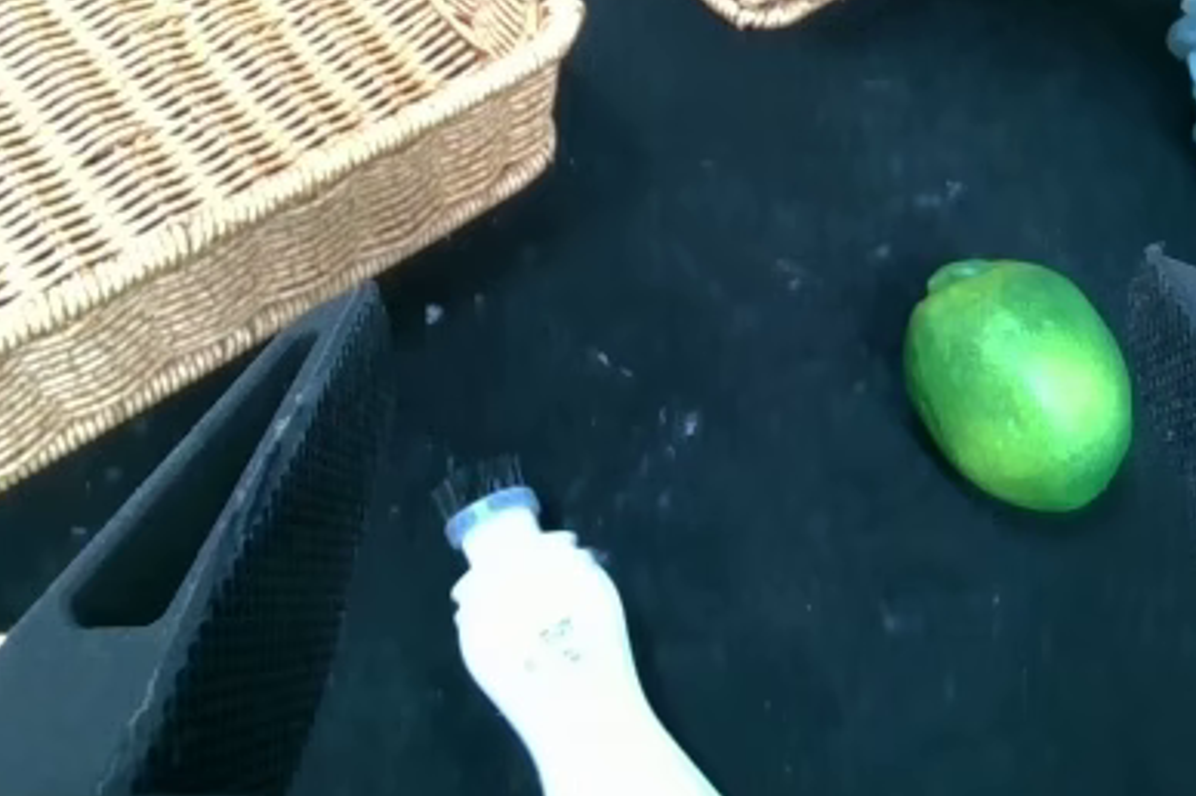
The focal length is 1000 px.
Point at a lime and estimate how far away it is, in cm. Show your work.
Location: (1015, 368)
Opposite edges: (1017, 263), (1017, 504)
Size in pixels = 504 - 263 = 241 px
Real size ≈ 7.4 cm
Distance from the camera = focal length · real size / size in pixels = 1000 · 7.4 / 241 = 30.7 cm
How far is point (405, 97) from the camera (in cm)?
35.2
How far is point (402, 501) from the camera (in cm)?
29.3
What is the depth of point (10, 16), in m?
0.333
